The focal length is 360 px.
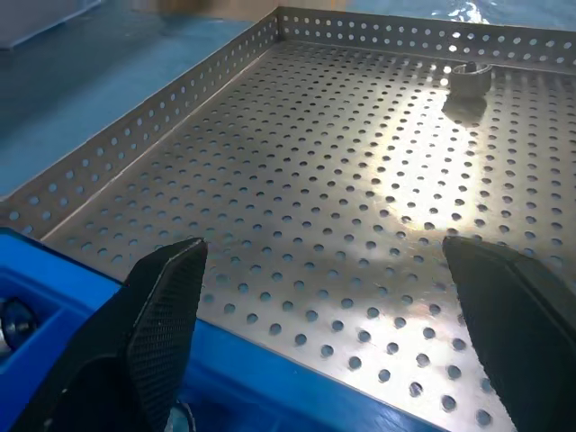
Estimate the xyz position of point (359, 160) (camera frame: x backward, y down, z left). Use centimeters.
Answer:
(-28.6, -4.8, -5.9)

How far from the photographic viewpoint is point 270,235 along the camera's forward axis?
0.785 ft

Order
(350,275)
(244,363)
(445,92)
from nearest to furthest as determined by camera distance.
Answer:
(244,363), (350,275), (445,92)

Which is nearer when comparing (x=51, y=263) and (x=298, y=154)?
(x=51, y=263)

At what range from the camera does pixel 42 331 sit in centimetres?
15.8

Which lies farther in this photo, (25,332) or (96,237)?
(96,237)

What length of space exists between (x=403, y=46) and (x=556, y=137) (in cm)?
21.1

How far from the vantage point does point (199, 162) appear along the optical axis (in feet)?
1.001

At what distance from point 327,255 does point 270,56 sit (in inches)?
12.75

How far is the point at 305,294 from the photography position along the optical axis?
0.204 meters

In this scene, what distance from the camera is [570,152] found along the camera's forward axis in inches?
10.56

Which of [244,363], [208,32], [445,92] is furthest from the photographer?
[208,32]

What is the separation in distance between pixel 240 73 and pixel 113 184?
0.212 metres

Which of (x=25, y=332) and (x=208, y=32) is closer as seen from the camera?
(x=25, y=332)

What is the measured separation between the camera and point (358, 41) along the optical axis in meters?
0.442

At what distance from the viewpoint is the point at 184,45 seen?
1.636 ft

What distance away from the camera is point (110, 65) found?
46.6 centimetres

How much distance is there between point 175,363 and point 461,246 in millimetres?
77

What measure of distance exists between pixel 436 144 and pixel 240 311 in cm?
21.4

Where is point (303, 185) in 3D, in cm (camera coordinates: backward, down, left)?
(-27.1, -2.6, -1.3)

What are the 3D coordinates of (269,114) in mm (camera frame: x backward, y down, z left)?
(-349, -104, 18)

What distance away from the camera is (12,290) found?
17.7 cm

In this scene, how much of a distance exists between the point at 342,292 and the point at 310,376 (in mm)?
83
